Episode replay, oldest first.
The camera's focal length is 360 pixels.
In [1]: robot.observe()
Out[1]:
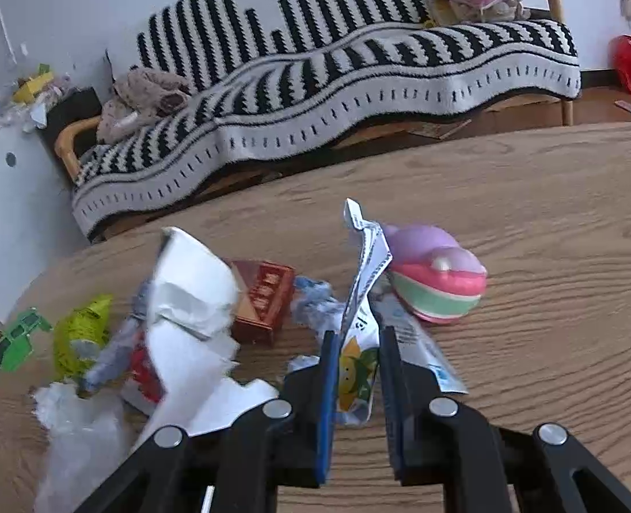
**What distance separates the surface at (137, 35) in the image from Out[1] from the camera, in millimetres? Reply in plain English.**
Approximately 1182 millimetres.

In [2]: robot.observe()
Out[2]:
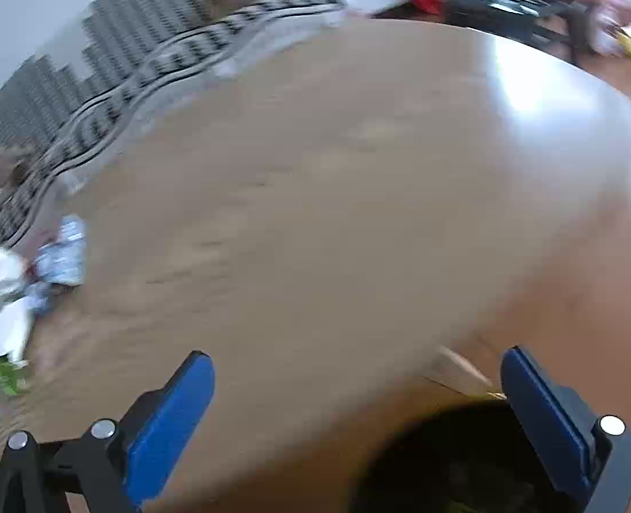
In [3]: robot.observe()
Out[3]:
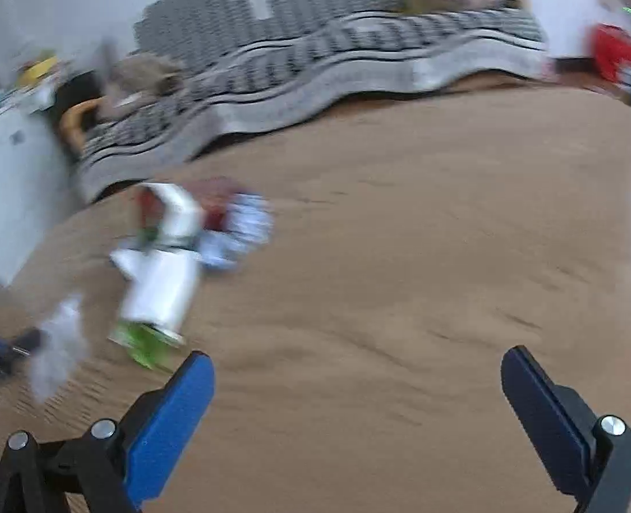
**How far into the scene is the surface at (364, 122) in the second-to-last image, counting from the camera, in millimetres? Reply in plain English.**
It's roughly 253 millimetres from the lens.

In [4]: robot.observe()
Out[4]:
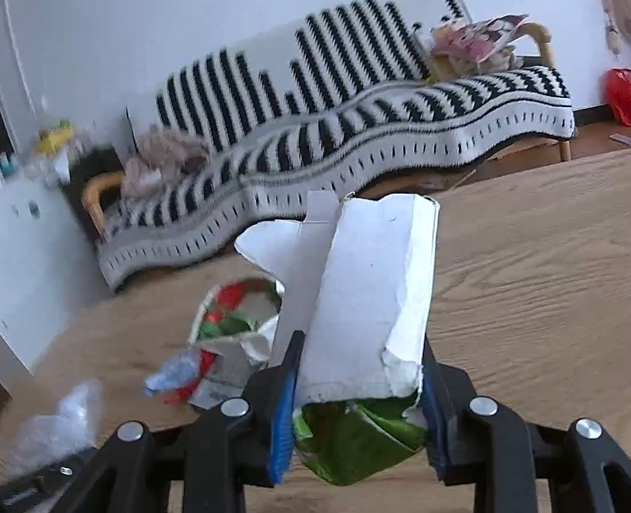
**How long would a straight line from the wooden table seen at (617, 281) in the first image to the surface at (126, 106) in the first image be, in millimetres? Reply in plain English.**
1537 millimetres or so.

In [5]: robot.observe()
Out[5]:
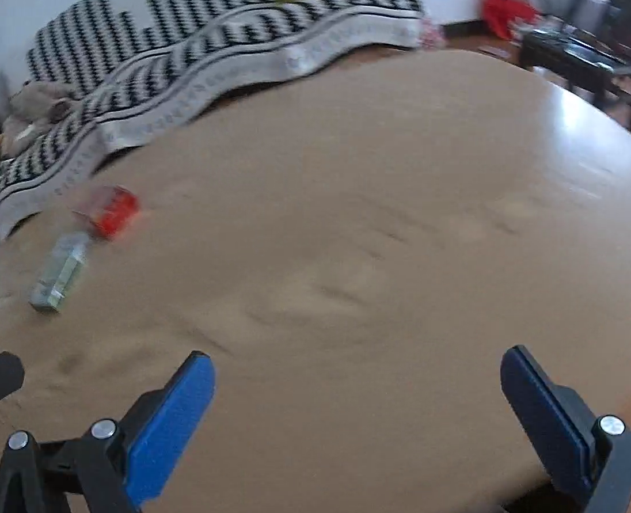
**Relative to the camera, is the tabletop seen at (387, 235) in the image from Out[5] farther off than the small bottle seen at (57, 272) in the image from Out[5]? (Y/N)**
N.

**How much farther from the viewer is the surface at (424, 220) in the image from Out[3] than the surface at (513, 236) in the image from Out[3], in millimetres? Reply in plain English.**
That's about 44 millimetres.

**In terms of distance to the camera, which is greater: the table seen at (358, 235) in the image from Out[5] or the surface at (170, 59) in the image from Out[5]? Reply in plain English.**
The more distant is the surface at (170, 59) in the image from Out[5].

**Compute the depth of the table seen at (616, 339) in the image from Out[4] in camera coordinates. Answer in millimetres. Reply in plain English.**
Roughly 173 millimetres from the viewpoint.

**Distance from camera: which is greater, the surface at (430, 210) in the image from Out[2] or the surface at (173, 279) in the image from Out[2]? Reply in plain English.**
The surface at (173, 279) in the image from Out[2] is the more distant one.

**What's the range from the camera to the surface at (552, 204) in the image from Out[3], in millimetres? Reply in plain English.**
It's roughly 250 millimetres from the lens.

